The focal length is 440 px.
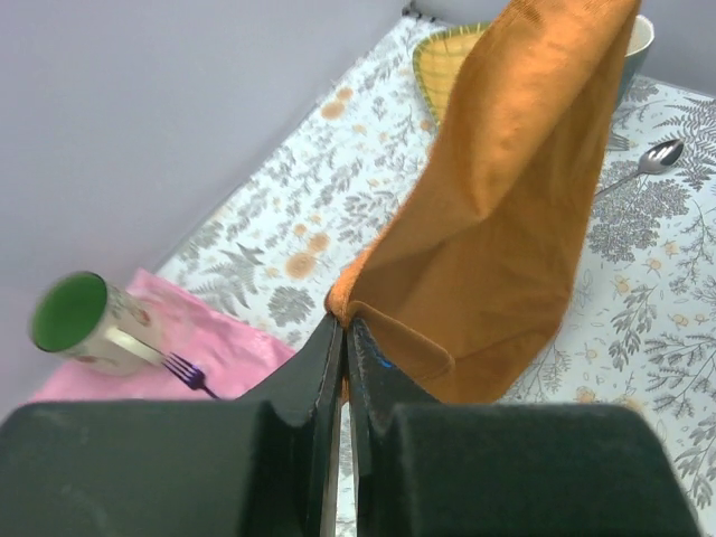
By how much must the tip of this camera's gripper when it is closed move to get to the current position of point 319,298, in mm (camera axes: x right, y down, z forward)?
(-37, 15, 417)

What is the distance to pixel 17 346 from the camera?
56.4cm

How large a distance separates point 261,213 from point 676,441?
563 millimetres

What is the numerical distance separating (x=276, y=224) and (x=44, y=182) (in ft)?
0.93

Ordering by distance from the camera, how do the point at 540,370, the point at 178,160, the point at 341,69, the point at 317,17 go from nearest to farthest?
the point at 540,370, the point at 178,160, the point at 317,17, the point at 341,69

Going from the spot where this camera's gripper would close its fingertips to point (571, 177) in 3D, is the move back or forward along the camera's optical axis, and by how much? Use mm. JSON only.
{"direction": "forward", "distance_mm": 90}

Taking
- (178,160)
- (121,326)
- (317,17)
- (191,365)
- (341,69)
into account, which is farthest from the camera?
(341,69)

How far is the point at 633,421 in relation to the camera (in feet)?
0.11

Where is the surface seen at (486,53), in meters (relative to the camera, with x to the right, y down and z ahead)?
(0.058, -0.093, 0.184)

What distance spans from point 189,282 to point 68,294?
15.0 centimetres

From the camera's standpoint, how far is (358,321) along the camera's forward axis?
0.14m

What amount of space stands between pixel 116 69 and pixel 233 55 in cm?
16.0

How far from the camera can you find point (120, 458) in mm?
31

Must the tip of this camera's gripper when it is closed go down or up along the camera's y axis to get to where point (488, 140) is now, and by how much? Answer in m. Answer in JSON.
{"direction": "up", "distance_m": 0.074}

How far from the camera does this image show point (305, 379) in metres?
0.09

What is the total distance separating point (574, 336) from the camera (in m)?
0.48

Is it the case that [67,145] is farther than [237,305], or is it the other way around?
[237,305]

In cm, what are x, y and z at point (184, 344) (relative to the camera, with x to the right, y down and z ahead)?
(-21.6, 9.3, 57.1)

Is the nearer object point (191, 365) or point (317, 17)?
point (191, 365)

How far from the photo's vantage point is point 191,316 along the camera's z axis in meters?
0.58

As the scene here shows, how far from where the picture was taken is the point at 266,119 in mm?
691

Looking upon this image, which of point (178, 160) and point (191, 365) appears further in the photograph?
point (178, 160)

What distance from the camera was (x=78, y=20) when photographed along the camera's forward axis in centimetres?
44.7

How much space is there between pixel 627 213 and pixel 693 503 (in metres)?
0.32

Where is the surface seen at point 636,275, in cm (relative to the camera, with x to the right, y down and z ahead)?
(32.5, 0.4, 49.2)

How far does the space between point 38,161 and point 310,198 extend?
0.33m

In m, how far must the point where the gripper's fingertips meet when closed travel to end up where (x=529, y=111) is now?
0.12
